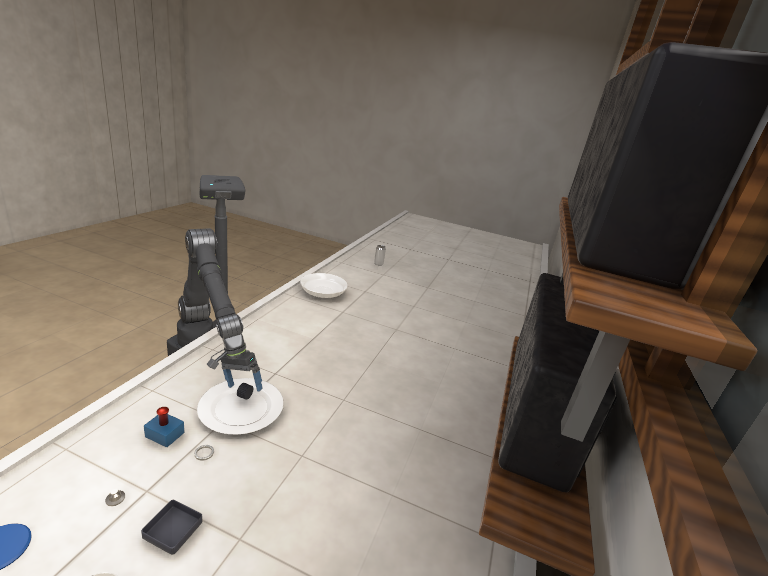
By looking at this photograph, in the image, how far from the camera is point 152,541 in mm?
999

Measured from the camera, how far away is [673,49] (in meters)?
0.638

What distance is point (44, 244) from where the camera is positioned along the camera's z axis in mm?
4489

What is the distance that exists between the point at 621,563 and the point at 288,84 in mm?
5739

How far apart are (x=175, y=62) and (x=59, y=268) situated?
3.252 metres

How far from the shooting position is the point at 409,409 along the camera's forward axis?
62.03 inches

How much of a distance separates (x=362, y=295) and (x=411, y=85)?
345.0 centimetres

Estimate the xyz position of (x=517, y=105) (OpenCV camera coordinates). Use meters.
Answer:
(1.442, -1.971, 4.533)

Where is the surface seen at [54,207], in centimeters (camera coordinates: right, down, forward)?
(-369.0, -90.2, 470.0)

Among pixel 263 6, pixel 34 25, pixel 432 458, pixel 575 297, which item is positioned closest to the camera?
pixel 575 297

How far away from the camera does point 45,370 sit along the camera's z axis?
2805mm

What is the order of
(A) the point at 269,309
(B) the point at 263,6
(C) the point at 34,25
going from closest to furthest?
(A) the point at 269,309 → (C) the point at 34,25 → (B) the point at 263,6

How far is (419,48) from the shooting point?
4675 millimetres

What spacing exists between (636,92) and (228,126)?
240.40 inches

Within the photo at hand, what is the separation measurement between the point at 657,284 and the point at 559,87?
14.224 feet

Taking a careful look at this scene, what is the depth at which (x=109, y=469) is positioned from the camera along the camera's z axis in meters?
1.169

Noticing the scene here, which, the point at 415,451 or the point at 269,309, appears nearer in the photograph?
the point at 415,451

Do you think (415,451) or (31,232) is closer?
(415,451)

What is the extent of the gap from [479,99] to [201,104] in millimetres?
3870

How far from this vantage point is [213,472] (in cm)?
120.9

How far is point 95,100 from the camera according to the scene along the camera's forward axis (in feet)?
15.722

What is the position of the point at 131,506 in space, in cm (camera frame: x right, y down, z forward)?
(-65.2, 56.4, 108.3)

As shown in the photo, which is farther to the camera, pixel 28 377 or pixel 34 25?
pixel 34 25
